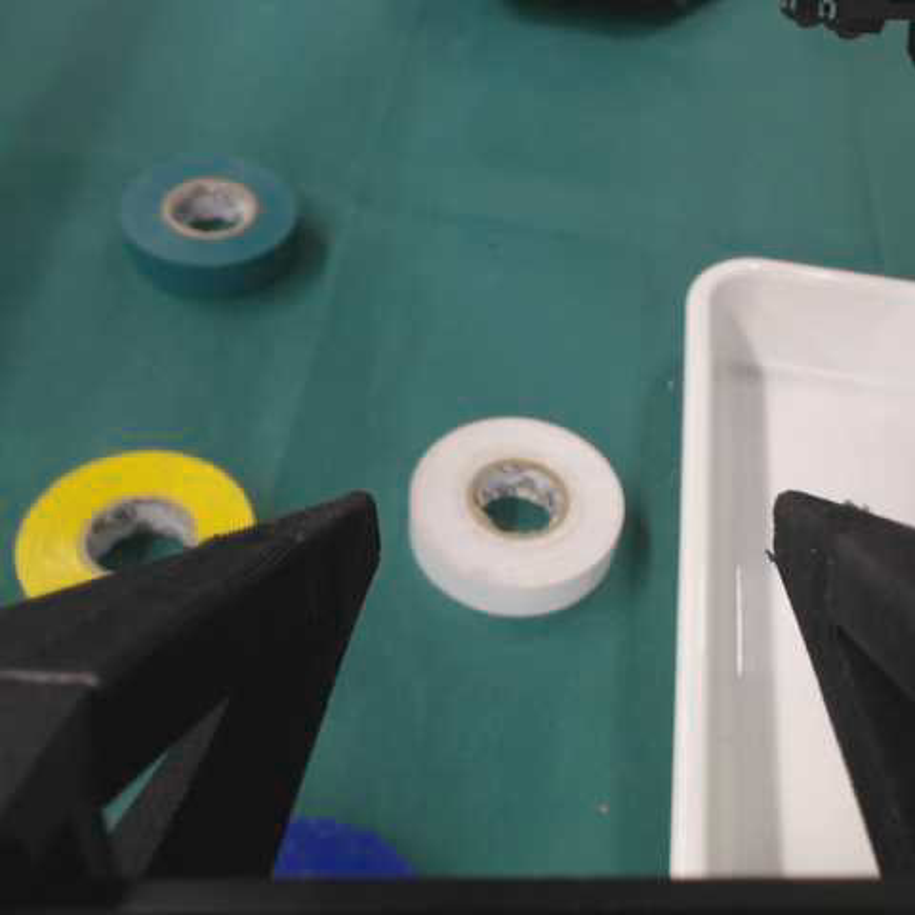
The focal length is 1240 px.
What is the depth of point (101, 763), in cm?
8.6
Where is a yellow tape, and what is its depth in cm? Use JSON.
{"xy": [52, 557], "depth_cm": 39.4}
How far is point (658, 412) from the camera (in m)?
0.500
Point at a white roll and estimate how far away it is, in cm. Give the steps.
Location: (506, 572)
Edges: (410, 517), (622, 517)
Span in the image = 622 - 410 = 212 px
Physical span ≈ 7.4 cm
Depth = focal length × physical span / span in the image = 1240 × 7.4 / 212 = 43.3 cm
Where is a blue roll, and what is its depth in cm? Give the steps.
Location: (210, 223)
Edges: (122, 226), (296, 226)
Span in the image = 296 - 122 = 174 px
Physical span ≈ 6.8 cm
Depth = focal length × physical span / span in the image = 1240 × 6.8 / 174 = 48.5 cm
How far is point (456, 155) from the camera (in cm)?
58.9
